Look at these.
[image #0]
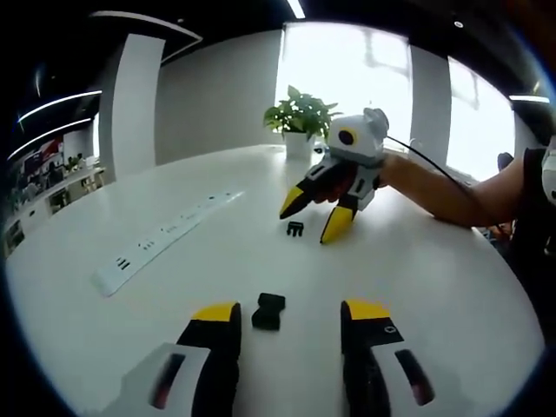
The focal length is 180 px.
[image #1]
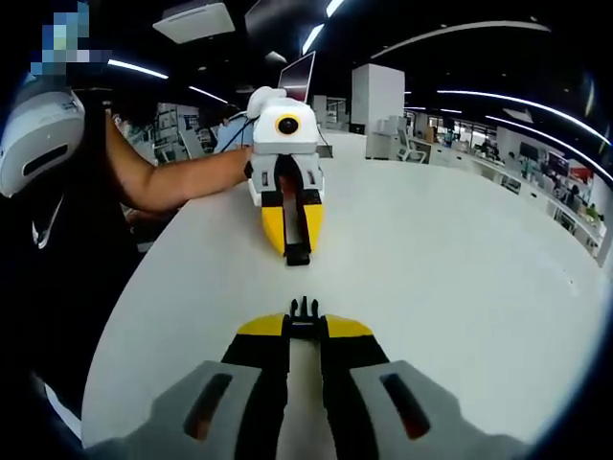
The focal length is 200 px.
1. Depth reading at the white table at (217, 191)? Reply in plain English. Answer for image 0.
Roughly 357 millimeters from the viewpoint.
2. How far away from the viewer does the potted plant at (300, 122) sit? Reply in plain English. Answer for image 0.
I'd estimate 686 millimeters.
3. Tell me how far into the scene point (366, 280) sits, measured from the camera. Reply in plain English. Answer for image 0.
Roughly 159 millimeters.
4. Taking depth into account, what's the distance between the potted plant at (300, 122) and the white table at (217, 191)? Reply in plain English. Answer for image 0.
Just about 514 millimeters.
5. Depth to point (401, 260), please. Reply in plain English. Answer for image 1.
Estimated at 182 millimeters.
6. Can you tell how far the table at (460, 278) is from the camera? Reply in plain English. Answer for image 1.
Its depth is about 152 millimeters.
